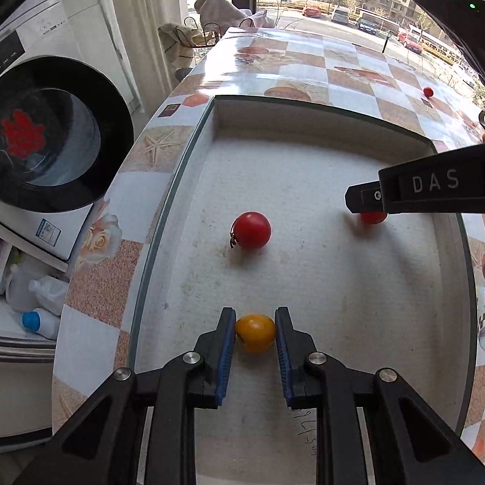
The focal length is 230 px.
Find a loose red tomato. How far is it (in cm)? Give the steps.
Location: (251, 230)
Edge pixels: (230, 230), (271, 231)
Apparent size = sqrt((271 - 230)^2 + (231 - 230)^2) = 41 px
True size ≈ 2.4 cm
Distance = focal length * true size / apparent size = 230 * 2.4 / 41 = 13.5 cm
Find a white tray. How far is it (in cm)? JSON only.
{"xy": [194, 149], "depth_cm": 14.6}
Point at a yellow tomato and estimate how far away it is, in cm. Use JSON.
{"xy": [255, 332], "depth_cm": 11.3}
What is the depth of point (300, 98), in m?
0.215
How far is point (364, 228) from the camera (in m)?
0.153
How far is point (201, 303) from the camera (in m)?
0.136
